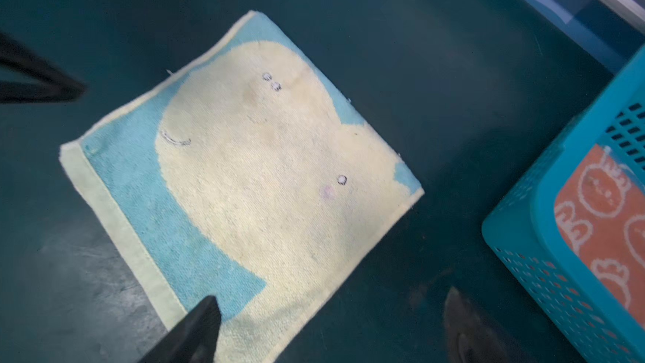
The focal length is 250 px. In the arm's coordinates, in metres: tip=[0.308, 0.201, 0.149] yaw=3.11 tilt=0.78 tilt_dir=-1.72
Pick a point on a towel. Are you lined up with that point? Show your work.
Towel: pixel (243, 186)
Going straight down, the gripper lands at: (302, 278)
Gap right in the picture ≈ -0.057 m
Gap up in the picture ≈ 0.076 m
Picture right, in the arm's axes = (cos(yaw), sin(yaw)) = (cos(3.11), sin(3.11)) = (-1.000, 0.032)
Picture up, in the arm's axes = (-sin(yaw), cos(yaw)) = (-0.032, -1.000)
Move = gap right × picture right + gap up × picture up = -0.057 × (-1.000, 0.032) + 0.076 × (-0.032, -1.000) = (0.055, -0.078) m
Target = tip + move = (0.308, 0.201) + (0.055, -0.078) = (0.363, 0.123) m
Length of the move = √(0.055² + (-0.078)²) = 0.095 m
Lined up (within 0.02 m)? 0.095 ≥ 0.02, so no
